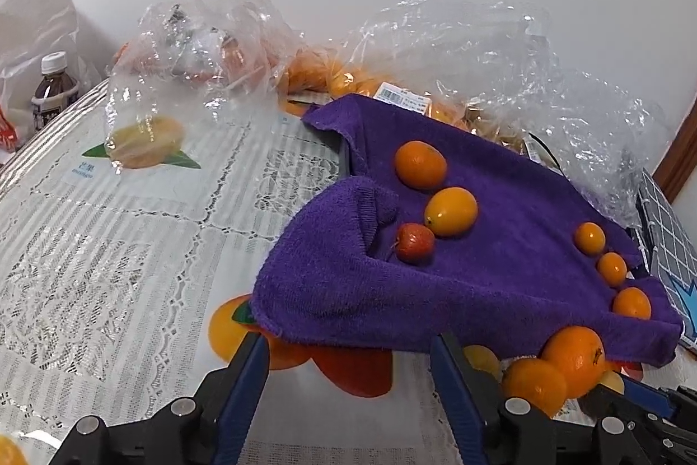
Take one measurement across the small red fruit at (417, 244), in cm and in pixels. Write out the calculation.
True size ≈ 2.2 cm
Edges: (396, 240), (434, 248)
Apparent size = √((434 - 396)² + (248 - 240)²) = 39 px
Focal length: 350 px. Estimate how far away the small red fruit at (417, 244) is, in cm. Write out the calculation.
Depth = focal length · true size / apparent size = 350 · 2.2 / 39 = 19.7 cm
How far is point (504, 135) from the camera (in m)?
0.36
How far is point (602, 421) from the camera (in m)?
0.06
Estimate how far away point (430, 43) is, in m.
0.36
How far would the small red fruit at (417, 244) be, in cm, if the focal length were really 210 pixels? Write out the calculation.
Depth = focal length · true size / apparent size = 210 · 2.2 / 39 = 11.8 cm
